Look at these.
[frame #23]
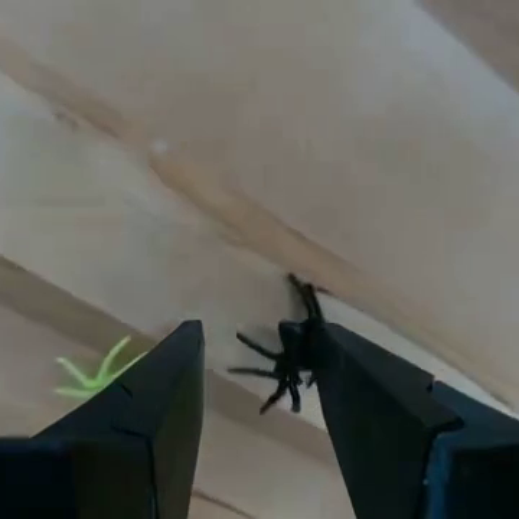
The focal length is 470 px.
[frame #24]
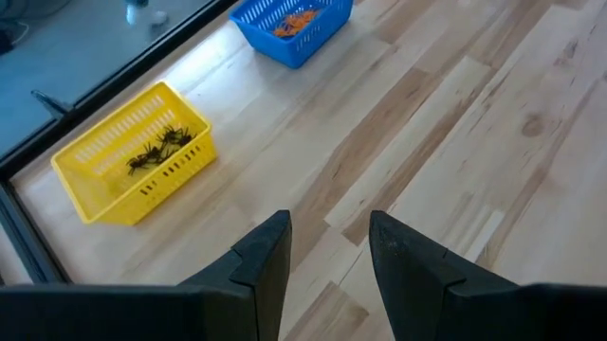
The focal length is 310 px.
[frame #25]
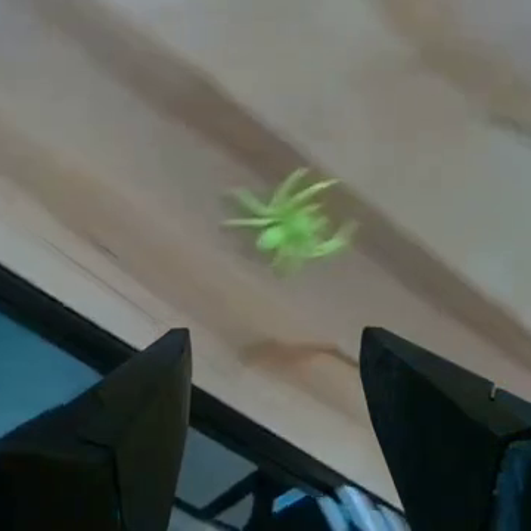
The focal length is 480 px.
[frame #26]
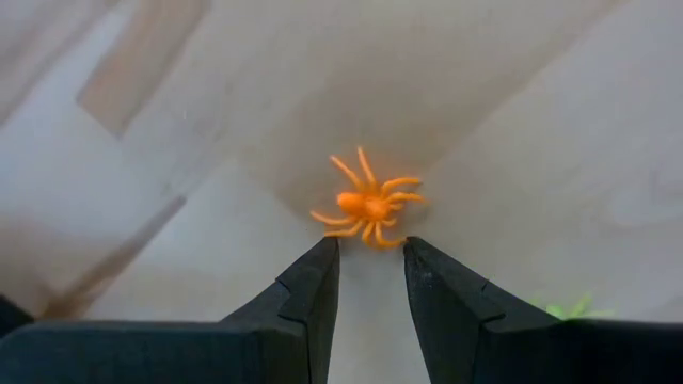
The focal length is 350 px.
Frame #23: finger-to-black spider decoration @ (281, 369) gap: 14 millimeters.
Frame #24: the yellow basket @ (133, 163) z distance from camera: 380 millimeters.
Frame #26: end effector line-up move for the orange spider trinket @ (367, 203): Left by 3 millimeters, up by 18 millimeters.
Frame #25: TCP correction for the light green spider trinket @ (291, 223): Right by 4 millimeters, up by 19 millimeters.
